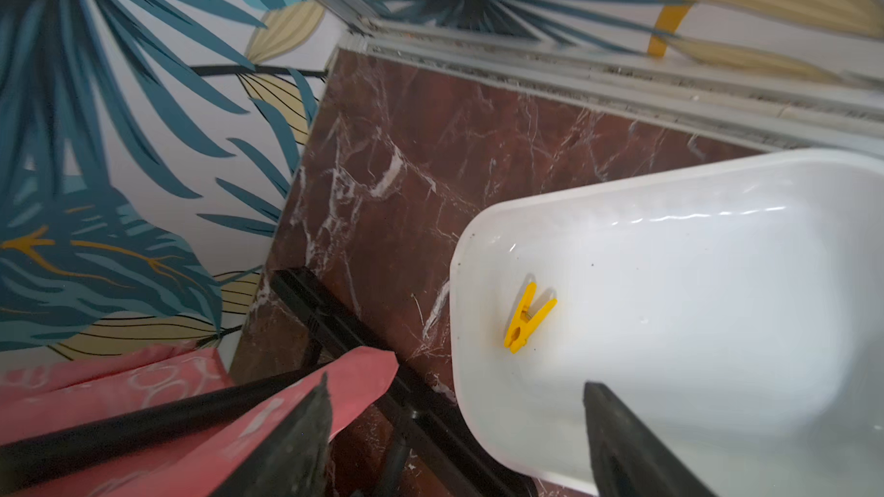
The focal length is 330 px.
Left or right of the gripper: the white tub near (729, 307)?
Right
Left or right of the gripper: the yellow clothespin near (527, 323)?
Right
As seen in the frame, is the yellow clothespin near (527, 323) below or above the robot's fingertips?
Above
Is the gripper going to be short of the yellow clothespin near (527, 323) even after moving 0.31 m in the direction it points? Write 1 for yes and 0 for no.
0
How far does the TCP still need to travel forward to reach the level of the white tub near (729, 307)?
About 9.9 cm
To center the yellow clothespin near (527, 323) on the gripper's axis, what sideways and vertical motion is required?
Right by 5.6 cm and down by 10.5 cm
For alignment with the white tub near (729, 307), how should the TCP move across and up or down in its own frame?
Right by 17.1 cm and down by 5.3 cm
